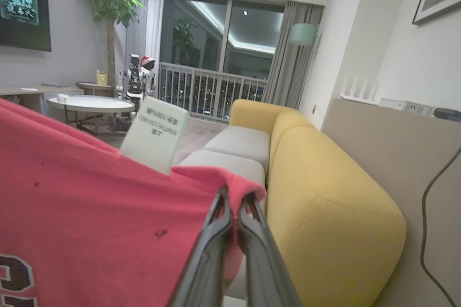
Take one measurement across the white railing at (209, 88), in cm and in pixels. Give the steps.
Physical size ≈ 80.1 cm
Edges: (205, 117), (213, 71)
Apparent size = √((213 - 205)² + (117 - 71)²) = 47 px
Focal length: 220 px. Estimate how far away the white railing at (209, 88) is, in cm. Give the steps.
Depth = focal length × physical size / apparent size = 220 × 80.1 / 47 = 374.9 cm
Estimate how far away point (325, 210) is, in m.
0.55
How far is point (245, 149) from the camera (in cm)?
184.7
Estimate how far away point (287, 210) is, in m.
0.66
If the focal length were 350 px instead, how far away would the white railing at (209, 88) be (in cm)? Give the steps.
Depth = focal length × physical size / apparent size = 350 × 80.1 / 47 = 596.5 cm
